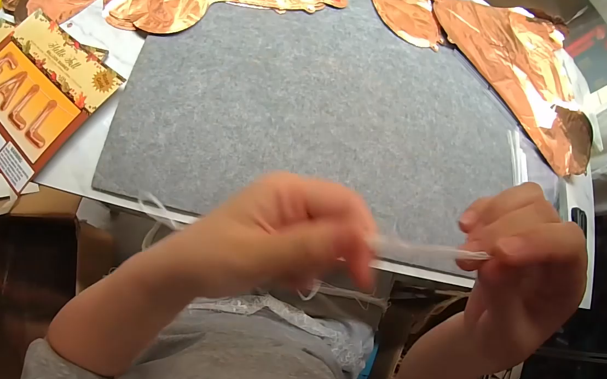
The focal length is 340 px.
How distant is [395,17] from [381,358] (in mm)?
664

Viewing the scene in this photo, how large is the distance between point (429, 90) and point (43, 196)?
73.0 cm

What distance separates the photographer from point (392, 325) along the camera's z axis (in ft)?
2.225

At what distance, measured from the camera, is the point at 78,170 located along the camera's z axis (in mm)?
279

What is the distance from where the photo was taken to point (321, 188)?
172mm

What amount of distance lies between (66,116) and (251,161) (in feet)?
0.656

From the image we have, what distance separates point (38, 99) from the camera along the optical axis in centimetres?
26.9

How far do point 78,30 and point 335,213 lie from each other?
0.378 meters

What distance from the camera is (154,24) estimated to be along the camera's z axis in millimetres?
327

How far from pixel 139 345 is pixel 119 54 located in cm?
31.2

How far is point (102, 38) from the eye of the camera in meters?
0.315

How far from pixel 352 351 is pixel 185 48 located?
1.659 feet

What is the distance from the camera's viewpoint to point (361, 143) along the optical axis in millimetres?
372

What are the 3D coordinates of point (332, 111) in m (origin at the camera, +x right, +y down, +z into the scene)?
(0.034, -0.087, 0.369)

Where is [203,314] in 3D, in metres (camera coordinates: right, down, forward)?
(-0.134, 0.173, 0.426)

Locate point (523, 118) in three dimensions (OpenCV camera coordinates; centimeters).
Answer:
(39.8, -12.8, 49.7)

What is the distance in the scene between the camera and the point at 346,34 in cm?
40.5

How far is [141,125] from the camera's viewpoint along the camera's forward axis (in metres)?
0.300
